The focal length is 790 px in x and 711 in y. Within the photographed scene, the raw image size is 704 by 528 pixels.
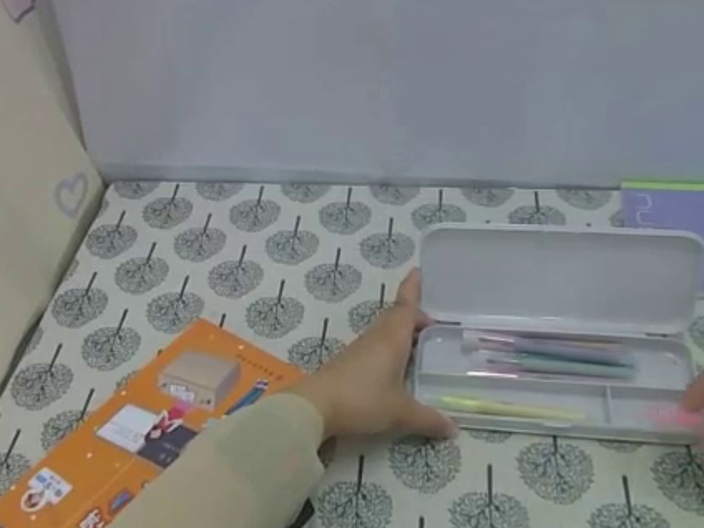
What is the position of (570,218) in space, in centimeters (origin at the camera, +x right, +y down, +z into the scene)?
(19.6, -4.6, 72.0)

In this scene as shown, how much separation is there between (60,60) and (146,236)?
0.658 ft

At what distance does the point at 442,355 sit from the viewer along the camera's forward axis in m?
0.611

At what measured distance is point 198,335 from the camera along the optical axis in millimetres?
646

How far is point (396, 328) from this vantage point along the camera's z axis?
56.3 centimetres

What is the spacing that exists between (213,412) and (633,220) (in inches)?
15.99

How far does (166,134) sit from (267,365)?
11.76 inches

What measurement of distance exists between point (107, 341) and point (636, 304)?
0.422 meters

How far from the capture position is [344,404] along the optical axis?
0.519m

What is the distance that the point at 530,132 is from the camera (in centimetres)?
73.3

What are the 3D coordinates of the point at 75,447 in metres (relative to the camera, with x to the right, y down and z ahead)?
(-0.201, 0.148, 0.573)

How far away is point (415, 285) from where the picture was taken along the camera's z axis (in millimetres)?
601

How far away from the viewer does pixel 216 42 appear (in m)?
0.701

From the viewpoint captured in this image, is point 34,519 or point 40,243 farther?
point 40,243

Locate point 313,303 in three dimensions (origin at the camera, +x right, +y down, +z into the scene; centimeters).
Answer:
(-3.3, 3.7, 67.4)

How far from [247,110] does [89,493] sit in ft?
1.318

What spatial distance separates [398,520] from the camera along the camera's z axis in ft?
1.751

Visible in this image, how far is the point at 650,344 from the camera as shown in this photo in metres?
0.611

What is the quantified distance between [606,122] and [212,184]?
381 millimetres
